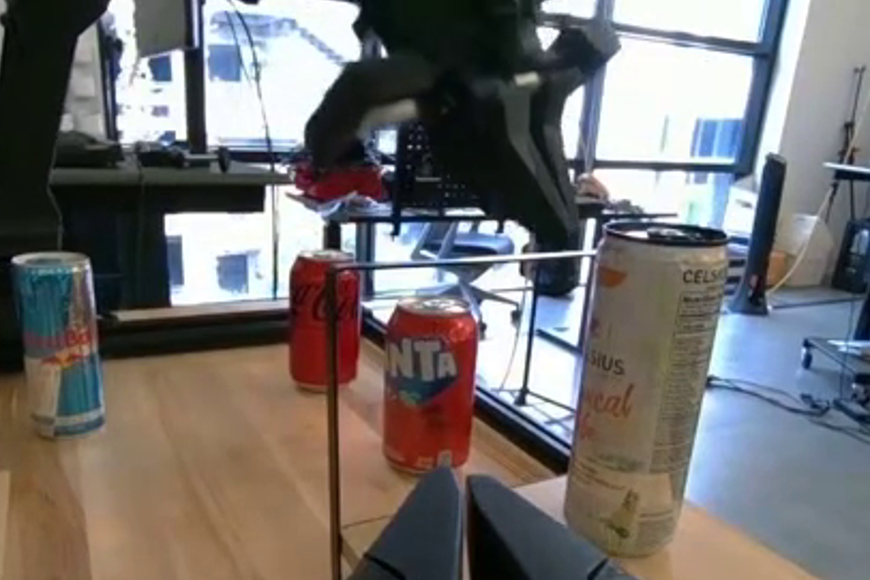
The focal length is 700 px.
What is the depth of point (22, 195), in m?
0.602
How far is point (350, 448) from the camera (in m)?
0.545
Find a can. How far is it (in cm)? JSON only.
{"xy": [663, 260], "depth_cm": 28.7}
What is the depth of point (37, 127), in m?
0.567
